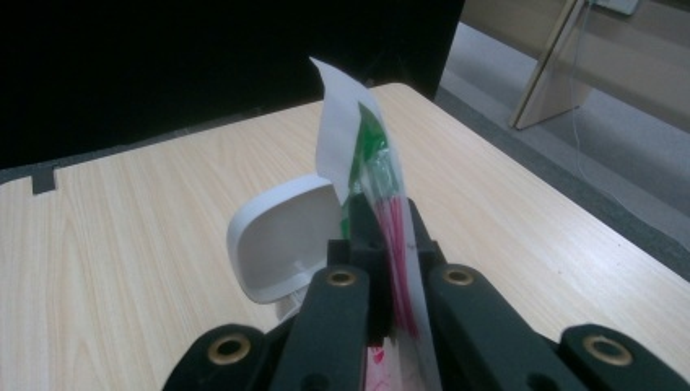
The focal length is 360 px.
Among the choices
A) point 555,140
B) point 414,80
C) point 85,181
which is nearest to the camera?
point 85,181

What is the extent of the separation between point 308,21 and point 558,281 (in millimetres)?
784

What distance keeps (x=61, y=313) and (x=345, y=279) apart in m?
0.346

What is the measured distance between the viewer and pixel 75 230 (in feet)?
1.193

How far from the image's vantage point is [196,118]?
2.686 ft

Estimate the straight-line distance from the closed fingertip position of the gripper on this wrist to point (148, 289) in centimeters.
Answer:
29.4

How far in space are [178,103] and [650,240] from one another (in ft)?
4.771

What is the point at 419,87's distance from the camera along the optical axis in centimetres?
127.5

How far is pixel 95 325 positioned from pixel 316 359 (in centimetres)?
33.4

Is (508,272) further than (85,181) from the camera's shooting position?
No

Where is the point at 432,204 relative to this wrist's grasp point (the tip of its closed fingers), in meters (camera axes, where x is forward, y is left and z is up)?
(0.315, -0.097, -0.005)

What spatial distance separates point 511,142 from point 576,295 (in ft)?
4.047

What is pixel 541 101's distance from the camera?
4.876 ft

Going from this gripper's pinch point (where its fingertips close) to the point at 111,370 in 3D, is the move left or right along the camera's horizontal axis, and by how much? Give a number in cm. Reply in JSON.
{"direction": "left", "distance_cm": 19.1}

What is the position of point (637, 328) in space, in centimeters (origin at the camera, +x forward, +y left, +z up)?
(33.2, -27.7, -12.6)

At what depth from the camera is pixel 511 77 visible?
73.65 inches

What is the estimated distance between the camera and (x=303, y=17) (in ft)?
2.799

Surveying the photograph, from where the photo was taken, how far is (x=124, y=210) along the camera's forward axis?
0.386 metres

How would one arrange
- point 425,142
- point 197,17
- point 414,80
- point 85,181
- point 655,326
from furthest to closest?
point 414,80 → point 197,17 → point 425,142 → point 85,181 → point 655,326

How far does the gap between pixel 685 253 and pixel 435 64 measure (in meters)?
1.008

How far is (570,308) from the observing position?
1.119 feet

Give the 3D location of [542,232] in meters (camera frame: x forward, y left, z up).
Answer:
(0.408, -0.230, -0.043)

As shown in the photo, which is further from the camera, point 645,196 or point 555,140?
point 555,140

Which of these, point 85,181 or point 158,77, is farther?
point 158,77

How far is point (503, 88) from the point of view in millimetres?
1779

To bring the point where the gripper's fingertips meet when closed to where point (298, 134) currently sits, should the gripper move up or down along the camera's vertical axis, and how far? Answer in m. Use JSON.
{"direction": "up", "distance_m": 0.093}

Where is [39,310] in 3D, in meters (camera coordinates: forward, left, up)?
(0.304, 0.263, -0.100)
